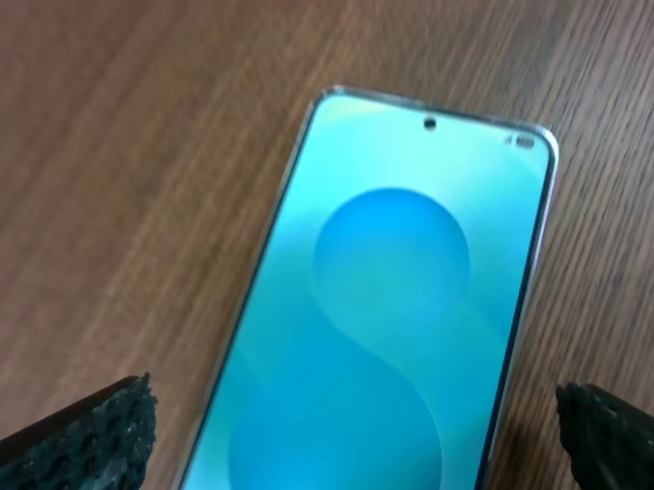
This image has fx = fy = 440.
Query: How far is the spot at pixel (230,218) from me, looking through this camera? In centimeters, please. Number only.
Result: 13.2
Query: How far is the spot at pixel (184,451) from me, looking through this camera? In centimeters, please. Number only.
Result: 11.9
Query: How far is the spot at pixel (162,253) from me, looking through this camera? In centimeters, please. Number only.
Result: 13.3
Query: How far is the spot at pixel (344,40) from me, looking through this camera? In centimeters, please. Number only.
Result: 13.9
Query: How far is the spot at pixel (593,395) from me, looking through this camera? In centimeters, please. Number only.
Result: 8.5
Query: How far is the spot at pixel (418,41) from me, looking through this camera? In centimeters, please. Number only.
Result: 13.5
